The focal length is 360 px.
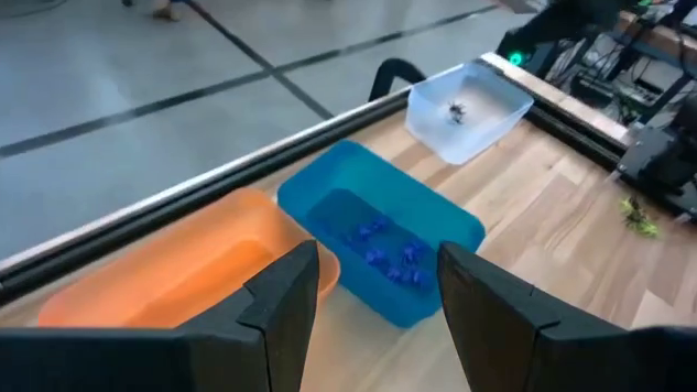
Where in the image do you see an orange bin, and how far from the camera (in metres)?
(161, 273), 0.311 metres

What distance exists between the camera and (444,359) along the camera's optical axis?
330 mm

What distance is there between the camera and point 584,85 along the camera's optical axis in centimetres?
218.1

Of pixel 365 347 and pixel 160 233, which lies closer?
pixel 365 347

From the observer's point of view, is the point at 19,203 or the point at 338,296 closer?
the point at 338,296

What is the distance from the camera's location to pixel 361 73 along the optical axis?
2402mm

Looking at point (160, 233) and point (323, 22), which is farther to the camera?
point (323, 22)

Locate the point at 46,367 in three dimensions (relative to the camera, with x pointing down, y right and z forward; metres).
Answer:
(0.017, -0.029, 0.034)

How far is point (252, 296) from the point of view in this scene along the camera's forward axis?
0.225 ft

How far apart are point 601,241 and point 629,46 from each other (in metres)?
1.26

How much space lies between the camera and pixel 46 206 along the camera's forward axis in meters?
1.29

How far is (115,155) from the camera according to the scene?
4.959 feet

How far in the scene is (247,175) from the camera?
0.42 m

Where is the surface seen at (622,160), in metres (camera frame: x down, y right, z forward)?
(-0.059, 0.448, 0.577)

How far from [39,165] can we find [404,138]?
5.157ft

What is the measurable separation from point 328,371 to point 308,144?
0.28 m

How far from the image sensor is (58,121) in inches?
62.24

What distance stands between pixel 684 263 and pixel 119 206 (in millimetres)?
1578
